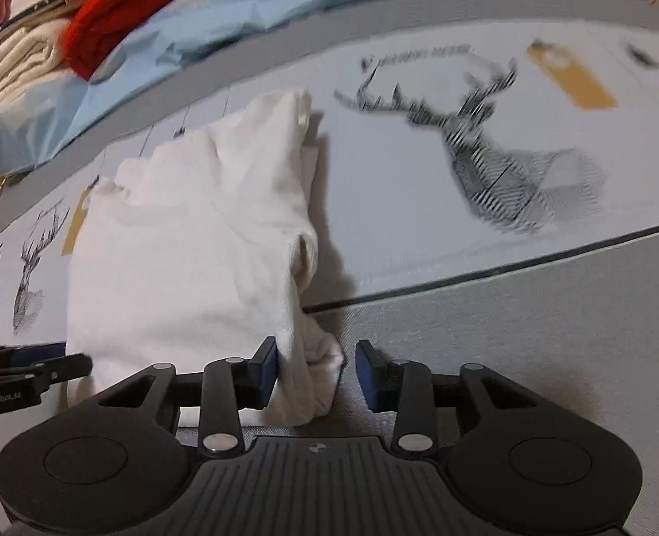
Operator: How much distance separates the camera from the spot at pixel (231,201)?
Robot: 0.203 m
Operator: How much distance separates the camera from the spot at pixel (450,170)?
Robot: 0.216 m
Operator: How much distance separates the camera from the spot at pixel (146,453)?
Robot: 0.047 m
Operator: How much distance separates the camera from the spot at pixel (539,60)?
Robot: 0.239 m
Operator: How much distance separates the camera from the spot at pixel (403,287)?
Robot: 0.191 m
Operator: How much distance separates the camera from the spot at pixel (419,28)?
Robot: 0.313 m
